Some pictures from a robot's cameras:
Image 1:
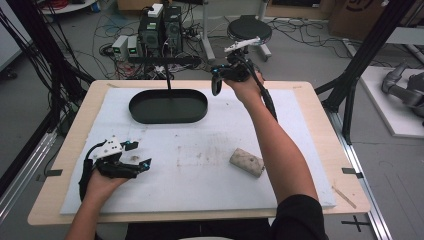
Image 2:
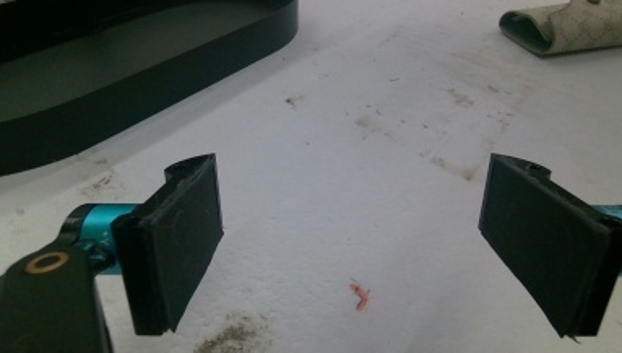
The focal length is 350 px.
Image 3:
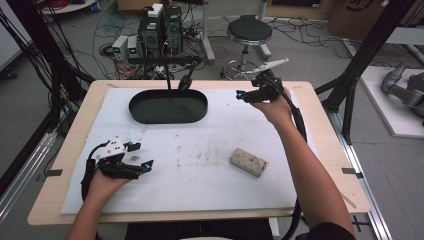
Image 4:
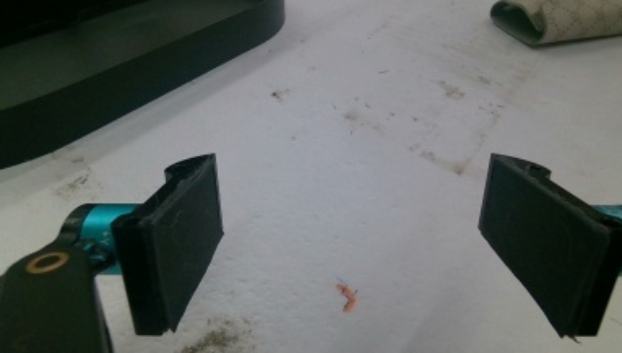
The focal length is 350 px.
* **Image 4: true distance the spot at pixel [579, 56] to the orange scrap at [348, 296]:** 285 millimetres.
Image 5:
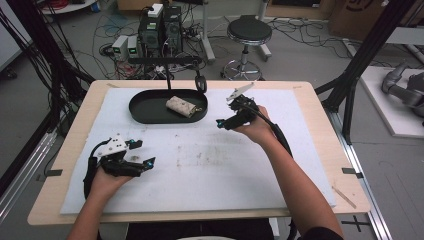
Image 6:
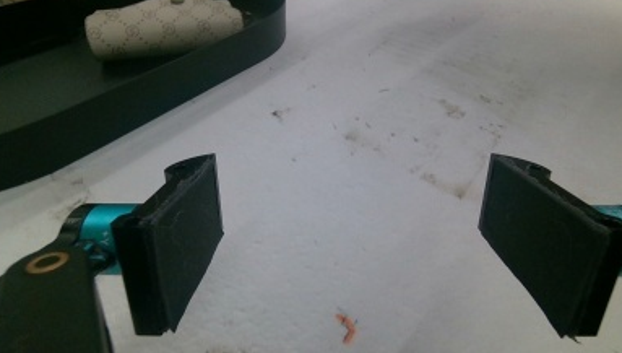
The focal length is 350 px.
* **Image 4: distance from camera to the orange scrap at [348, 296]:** 136 millimetres.
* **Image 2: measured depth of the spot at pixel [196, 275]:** 89 millimetres.
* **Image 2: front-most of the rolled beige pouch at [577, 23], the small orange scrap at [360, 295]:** The small orange scrap.
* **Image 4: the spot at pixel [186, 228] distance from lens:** 84 millimetres.
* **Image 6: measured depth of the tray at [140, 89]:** 205 millimetres.
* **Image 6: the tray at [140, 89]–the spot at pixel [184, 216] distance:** 153 millimetres.
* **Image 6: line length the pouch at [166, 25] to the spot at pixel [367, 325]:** 240 millimetres.
